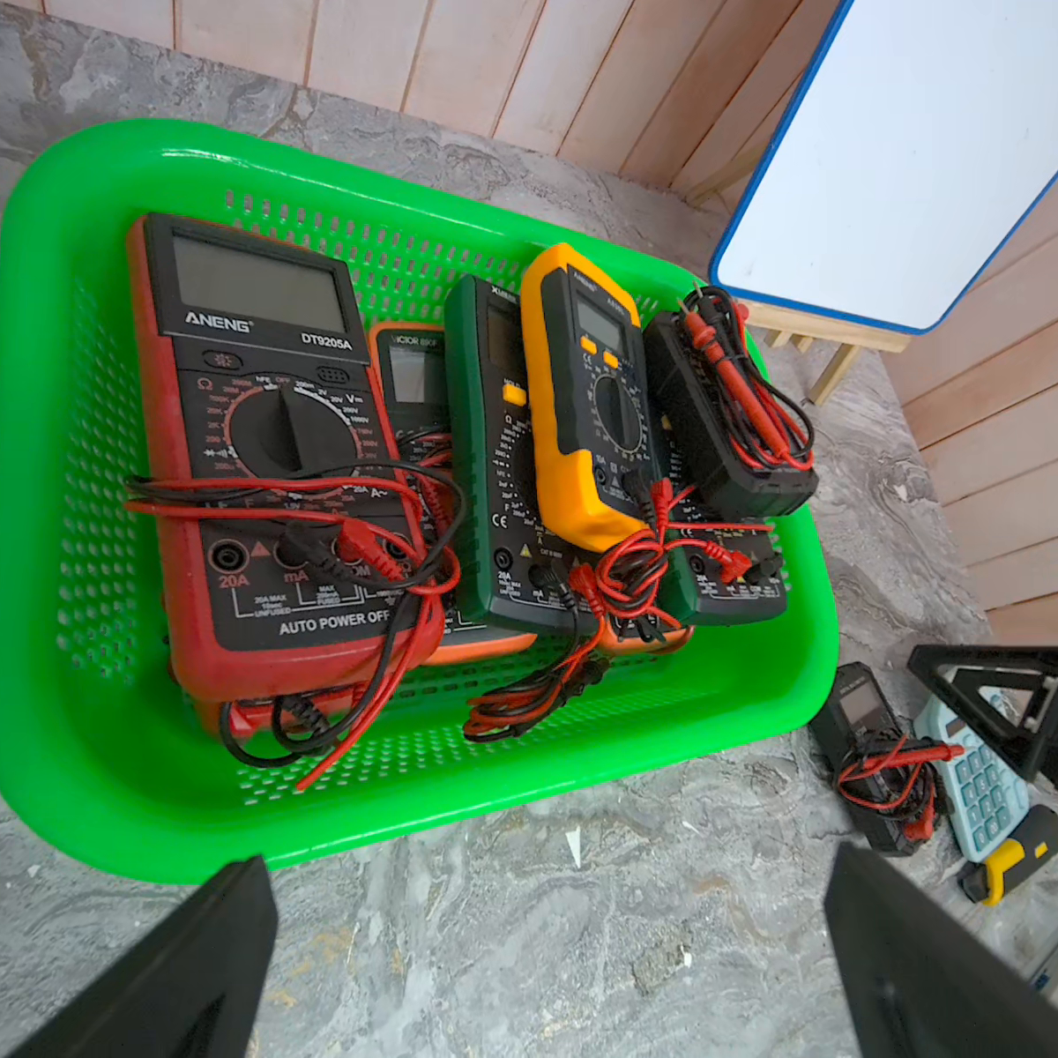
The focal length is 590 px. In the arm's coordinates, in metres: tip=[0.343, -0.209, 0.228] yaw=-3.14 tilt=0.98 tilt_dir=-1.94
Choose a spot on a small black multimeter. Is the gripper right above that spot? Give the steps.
Small black multimeter: pixel (876, 761)
Spot straight below the gripper: (374, 848)
Error right in the picture ≈ 0.348 m
Error up in the picture ≈ 0.042 m
Picture right, in the arm's axes = (cos(yaw), sin(yaw)) = (cos(-3.14), sin(-3.14)) = (-1.000, -0.002)
Picture up, in the arm's axes = (-sin(yaw), cos(yaw)) = (0.002, -1.000)
Move = error right · picture right + error up · picture up = 0.348 · (-1.000, -0.002) + 0.042 · (0.002, -1.000) = (-0.348, -0.043) m
New position = tip + move = (0.343, -0.209) + (-0.348, -0.043) = (-0.005, -0.252) m
Distance to move = √((-0.348)² + (-0.043)²) = 0.351 m
Lined up (within 0.02 m)? 0.351 ≥ 0.02, so no
